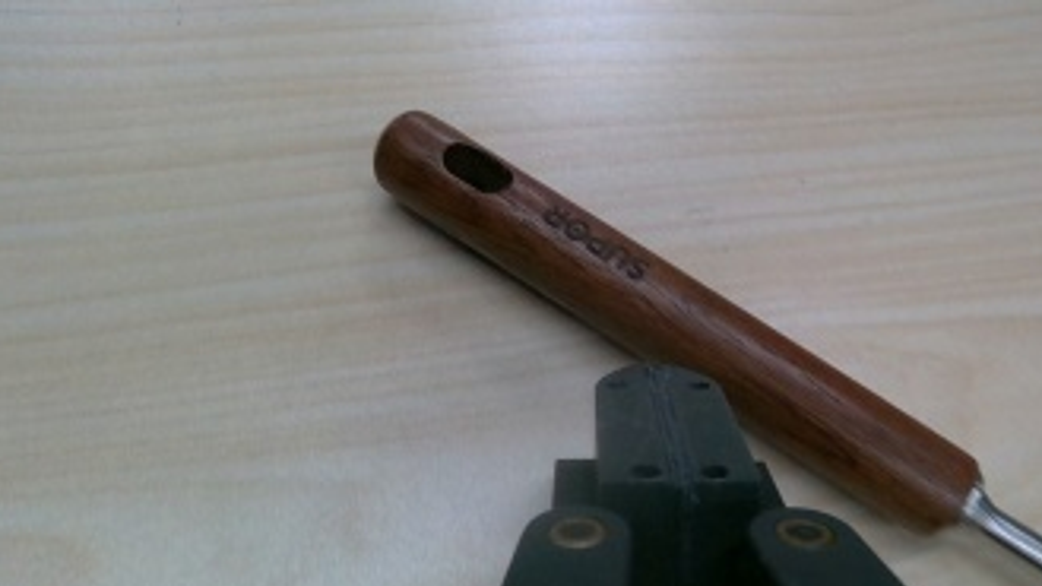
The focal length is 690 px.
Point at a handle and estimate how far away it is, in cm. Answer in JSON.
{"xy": [676, 318], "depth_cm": 11.3}
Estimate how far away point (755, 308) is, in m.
0.15
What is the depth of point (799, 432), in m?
0.12
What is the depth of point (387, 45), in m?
0.17
